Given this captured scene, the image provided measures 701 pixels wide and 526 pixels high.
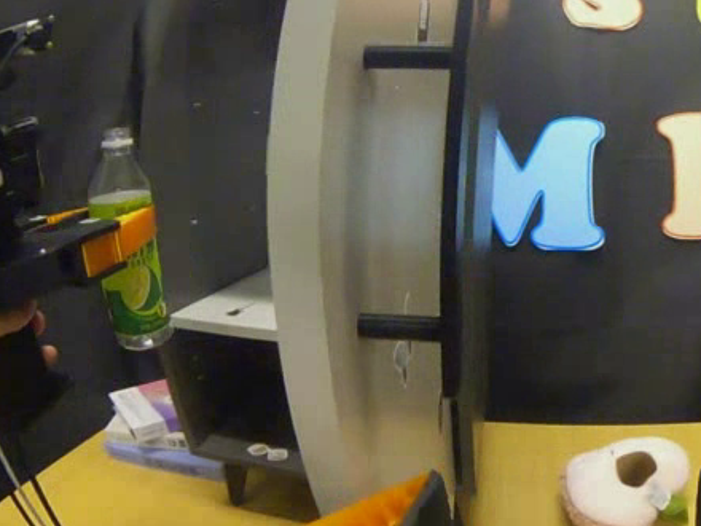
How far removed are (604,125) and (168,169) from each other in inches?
29.62

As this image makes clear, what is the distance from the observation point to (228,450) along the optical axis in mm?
577

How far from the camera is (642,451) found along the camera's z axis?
0.503 meters

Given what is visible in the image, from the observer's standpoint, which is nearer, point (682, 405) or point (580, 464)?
point (580, 464)

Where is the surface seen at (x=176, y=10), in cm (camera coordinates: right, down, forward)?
(-23.9, -30.8, 50.4)

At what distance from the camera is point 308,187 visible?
0.127m

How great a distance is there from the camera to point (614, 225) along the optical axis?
0.817 metres

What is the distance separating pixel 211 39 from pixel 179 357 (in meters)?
0.417

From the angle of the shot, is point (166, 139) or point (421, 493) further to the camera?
point (166, 139)

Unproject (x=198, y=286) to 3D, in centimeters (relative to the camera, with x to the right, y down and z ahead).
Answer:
(-19.1, 3.1, 60.8)

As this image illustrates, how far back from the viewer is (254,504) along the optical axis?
0.630 meters

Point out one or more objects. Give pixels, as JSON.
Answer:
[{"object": "dark handle", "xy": [461, 192]}]

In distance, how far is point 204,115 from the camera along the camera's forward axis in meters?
0.591

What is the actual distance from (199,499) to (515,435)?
0.515 metres

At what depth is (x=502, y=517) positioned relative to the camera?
1.861 ft

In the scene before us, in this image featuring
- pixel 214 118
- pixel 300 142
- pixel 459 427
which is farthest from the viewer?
pixel 214 118

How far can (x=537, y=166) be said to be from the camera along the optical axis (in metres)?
0.857

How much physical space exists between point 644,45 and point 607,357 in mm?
717
